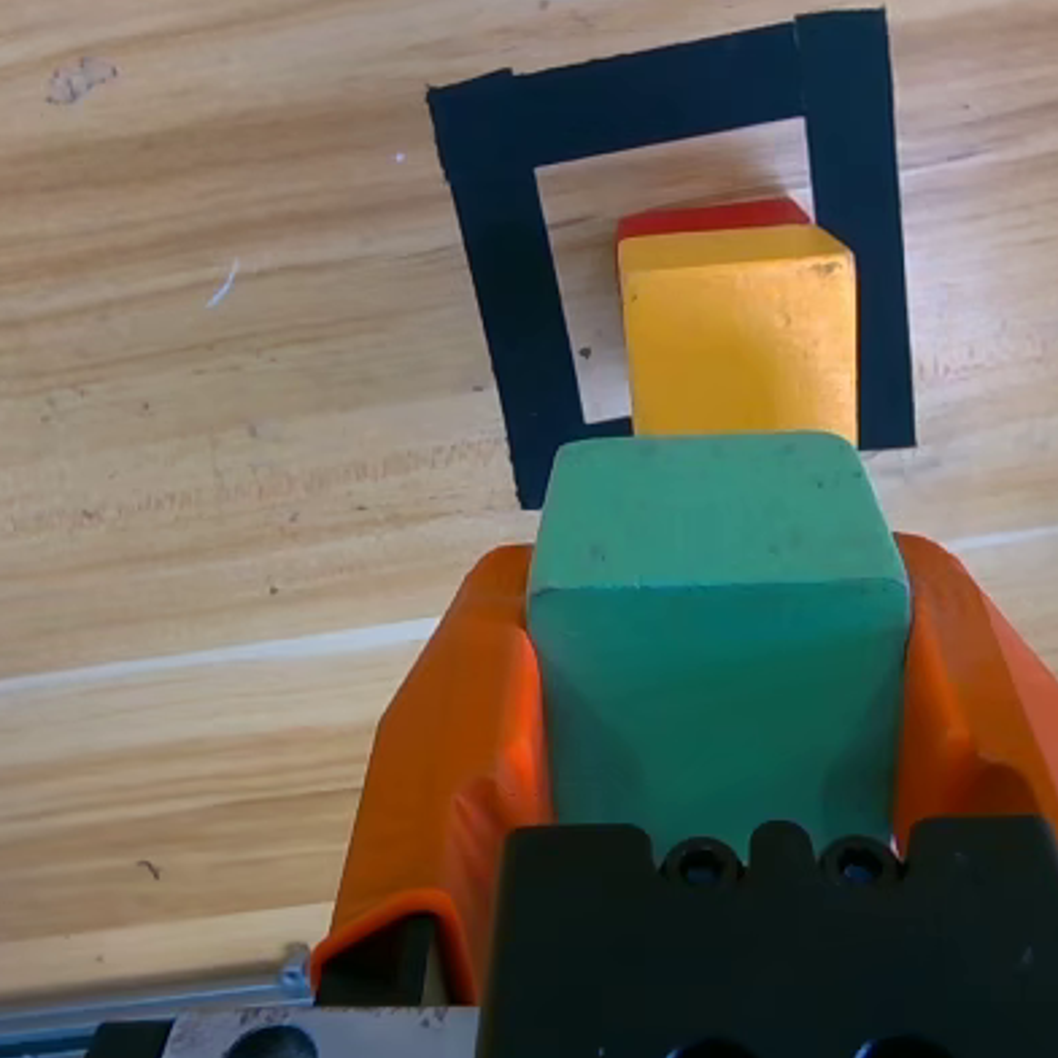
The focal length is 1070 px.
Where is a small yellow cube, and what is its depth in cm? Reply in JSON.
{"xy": [732, 336], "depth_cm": 17.6}
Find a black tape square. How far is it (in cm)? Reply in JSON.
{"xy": [489, 268], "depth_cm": 25.2}
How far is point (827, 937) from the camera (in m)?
0.072
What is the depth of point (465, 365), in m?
0.262
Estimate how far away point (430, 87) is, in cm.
23.7
